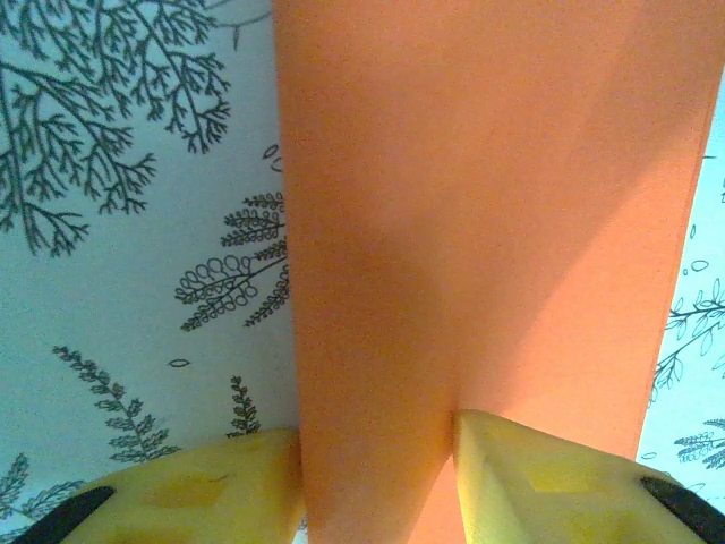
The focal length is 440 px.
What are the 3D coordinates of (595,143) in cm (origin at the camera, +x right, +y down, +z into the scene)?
(4.4, -2.5, 8.4)

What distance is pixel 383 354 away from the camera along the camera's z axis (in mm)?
85

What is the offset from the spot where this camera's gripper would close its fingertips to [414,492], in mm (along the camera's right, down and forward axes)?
(9, 15, 6)

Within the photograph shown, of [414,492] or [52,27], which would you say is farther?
[414,492]

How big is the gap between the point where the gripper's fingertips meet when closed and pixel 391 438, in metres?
0.004

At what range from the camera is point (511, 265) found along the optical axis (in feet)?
0.286

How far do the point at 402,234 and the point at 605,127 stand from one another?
44 millimetres

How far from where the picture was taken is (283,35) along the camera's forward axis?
6.4 centimetres

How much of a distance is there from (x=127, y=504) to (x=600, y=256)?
0.095 metres

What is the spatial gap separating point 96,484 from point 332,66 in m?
0.072

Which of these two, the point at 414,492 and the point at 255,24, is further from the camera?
the point at 414,492

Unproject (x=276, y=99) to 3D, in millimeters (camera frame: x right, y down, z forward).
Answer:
(-14, -27, 67)

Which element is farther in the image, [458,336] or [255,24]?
[458,336]

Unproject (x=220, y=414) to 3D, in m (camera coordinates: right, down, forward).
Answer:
(-0.027, 0.026, 0.082)

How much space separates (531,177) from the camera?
0.082 meters

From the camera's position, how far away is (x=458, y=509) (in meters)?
0.107

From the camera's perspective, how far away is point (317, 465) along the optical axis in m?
0.089

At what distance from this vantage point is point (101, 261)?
68 millimetres

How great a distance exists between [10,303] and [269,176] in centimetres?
4.4

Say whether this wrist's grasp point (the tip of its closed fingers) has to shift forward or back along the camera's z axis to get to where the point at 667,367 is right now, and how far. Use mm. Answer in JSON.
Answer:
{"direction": "forward", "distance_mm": 18}

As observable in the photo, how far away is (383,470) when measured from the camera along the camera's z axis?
0.095m

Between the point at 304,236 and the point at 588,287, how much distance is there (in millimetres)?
62

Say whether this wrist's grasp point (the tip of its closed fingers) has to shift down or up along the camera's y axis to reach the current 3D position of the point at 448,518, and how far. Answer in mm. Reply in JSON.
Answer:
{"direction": "down", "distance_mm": 25}

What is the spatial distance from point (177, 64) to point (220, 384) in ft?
0.175

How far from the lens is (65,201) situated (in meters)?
0.064
